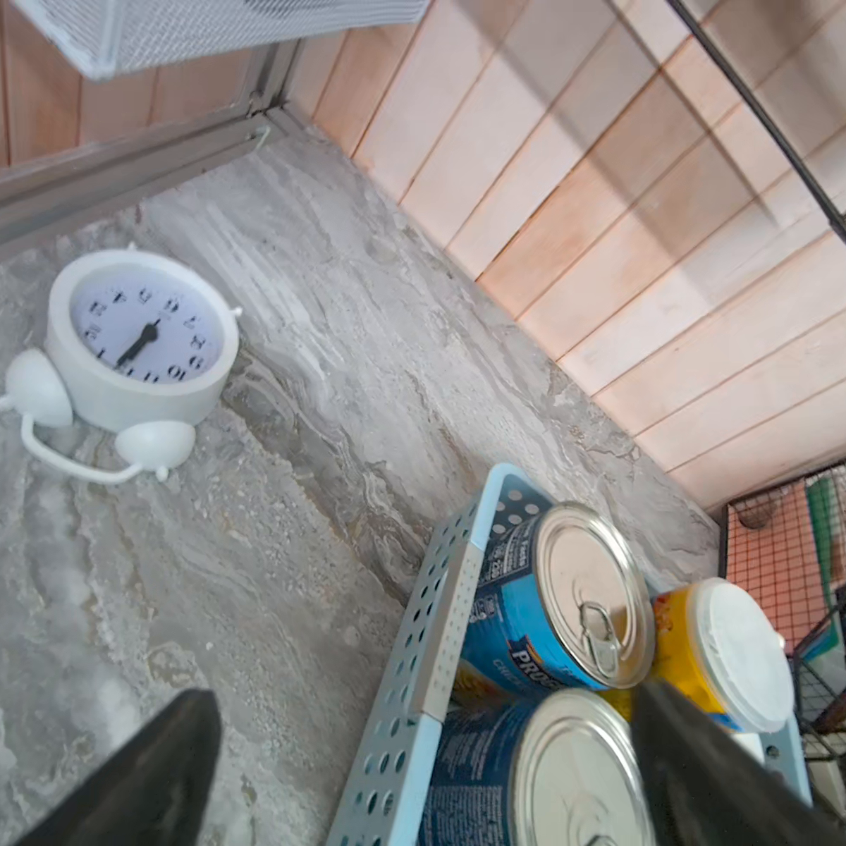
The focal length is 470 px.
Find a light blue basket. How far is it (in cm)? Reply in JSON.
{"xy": [378, 812], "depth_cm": 19.1}
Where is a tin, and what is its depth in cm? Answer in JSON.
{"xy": [534, 770], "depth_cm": 18.0}
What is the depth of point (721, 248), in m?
0.452
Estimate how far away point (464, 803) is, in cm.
18.5
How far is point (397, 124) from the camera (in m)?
0.476
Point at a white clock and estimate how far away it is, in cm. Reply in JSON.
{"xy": [135, 359], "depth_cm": 23.9}
